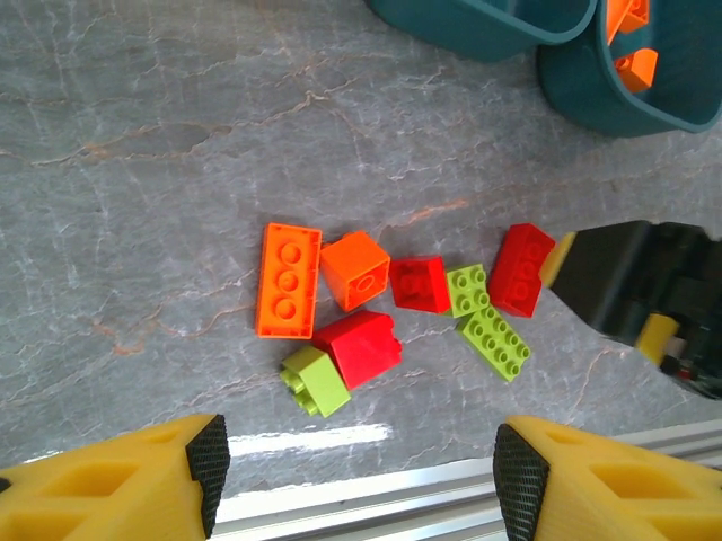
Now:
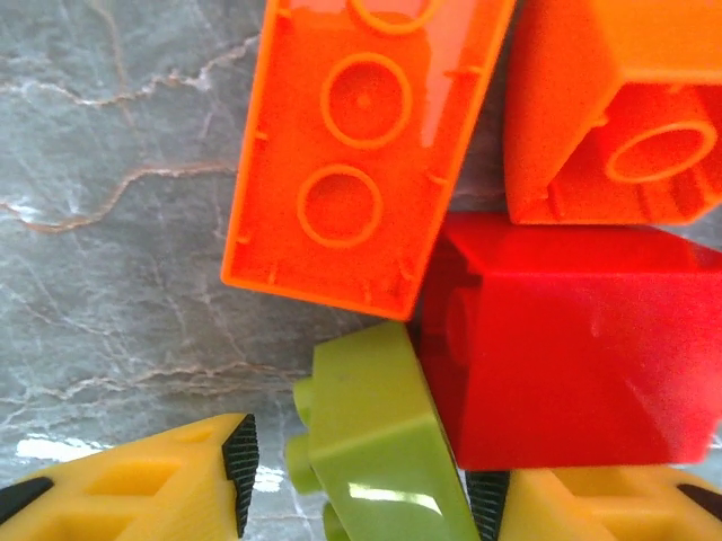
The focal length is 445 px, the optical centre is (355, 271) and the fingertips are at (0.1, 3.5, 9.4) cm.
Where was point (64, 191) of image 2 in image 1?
[196, 323]
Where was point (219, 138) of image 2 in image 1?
[243, 299]
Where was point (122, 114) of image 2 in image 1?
[215, 296]
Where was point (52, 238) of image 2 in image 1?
[191, 340]
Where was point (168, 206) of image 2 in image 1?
[229, 322]
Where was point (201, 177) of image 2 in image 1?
[239, 311]
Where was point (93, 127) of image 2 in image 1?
[206, 301]
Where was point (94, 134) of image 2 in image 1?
[206, 303]
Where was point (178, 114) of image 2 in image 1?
[231, 293]
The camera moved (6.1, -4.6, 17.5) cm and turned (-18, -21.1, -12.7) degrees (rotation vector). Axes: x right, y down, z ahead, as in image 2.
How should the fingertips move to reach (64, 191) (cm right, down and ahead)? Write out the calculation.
In image 1: (196, 323)
Lens distortion: small
Corrected for the turn = (196, 323) rotated by (18, 21.1, 12.7) degrees = (373, 165)
Disparity in x = 373 − 64 = 309 px
Pixels from centre = 373 − 355 = 18 px
Depth = (focal length × move right − pixels from centre × move ahead) / disparity = (445 × 6.1 − 18 × 17.5) / 309 = (2714.5 − 315) / 309 = 2399.5 / 309 = 7.8 cm
Right of the camera = (x − centre x) × depth / focal length = (64 − 355) × 7.8 / 445 = -5.1 cm
Down from the camera = (y − centre y) × depth / focal length = (191 − 271) × 7.8 / 445 = -1.4 cm
Offset = (right, down, depth) − fingertips = (-5.1, -1.4, 7.8) − (0.1, 3.5, 9.4) = (-5.2, -4.9, -1.6) cm
Between the fingers? no
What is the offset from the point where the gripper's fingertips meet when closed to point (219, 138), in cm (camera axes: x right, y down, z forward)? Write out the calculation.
In image 1: (243, 299)
Lens distortion: small
Corrected for the turn = (243, 299) rotated by (18, 21.1, 12.7) degrees = (421, 150)
Disparity in x = 421 − 219 = 202 px
Pixels from centre = 421 − 355 = 66 px
Depth = (focal length × move right − pixels from centre × move ahead) / disparity = (445 × 6.1 − 66 × 17.5) / 202 = (2714.5 − 1155) / 202 = 1559.5 / 202 = 7.7 cm
Right of the camera = (x − centre x) × depth / focal length = (219 − 355) × 7.7 / 445 = -2.4 cm
Down from the camera = (y − centre y) × depth / focal length = (138 − 271) × 7.7 / 445 = -2.3 cm
Offset = (right, down, depth) − fingertips = (-2.4, -2.3, 7.7) − (0.1, 3.5, 9.4) = (-2.5, -5.8, -1.7) cm
Between the fingers? no
